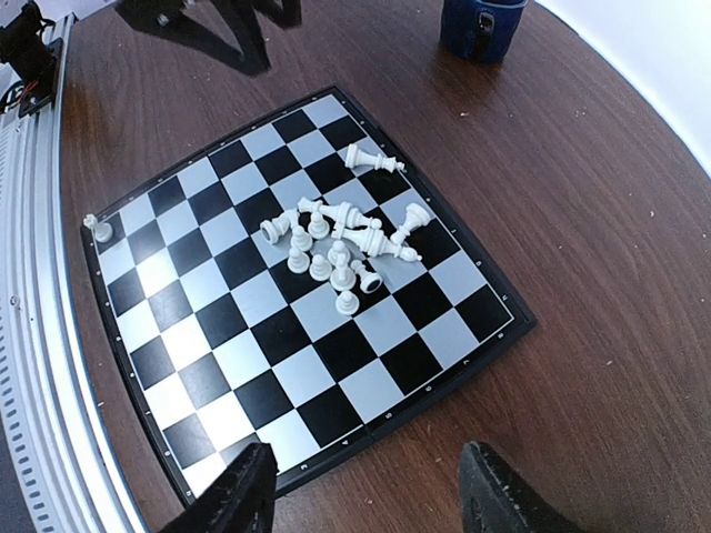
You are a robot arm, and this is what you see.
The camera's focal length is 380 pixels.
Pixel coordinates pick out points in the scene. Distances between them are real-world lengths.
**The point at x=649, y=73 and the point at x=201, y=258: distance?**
59.0 cm

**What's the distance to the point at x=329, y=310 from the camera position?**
25.6 cm

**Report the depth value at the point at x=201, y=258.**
26.9 cm

